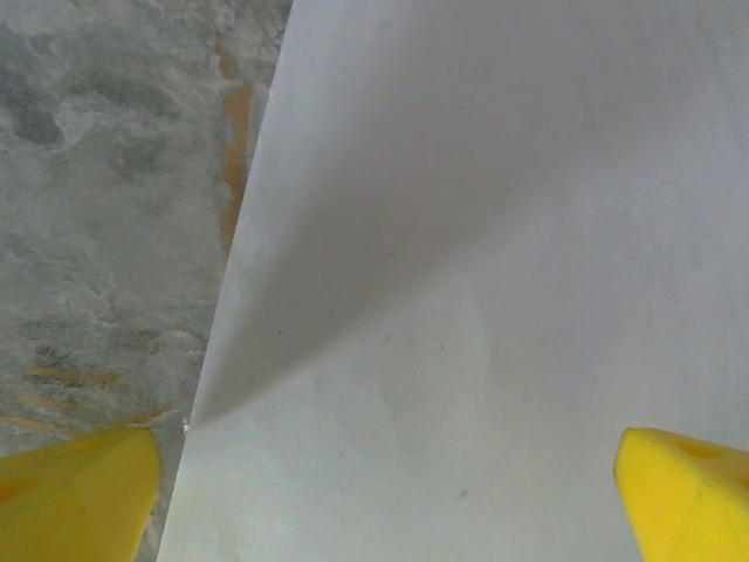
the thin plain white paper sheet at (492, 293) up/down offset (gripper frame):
up: 2.4cm
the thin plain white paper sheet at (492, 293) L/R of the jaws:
right
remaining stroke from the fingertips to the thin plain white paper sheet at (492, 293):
2.5cm
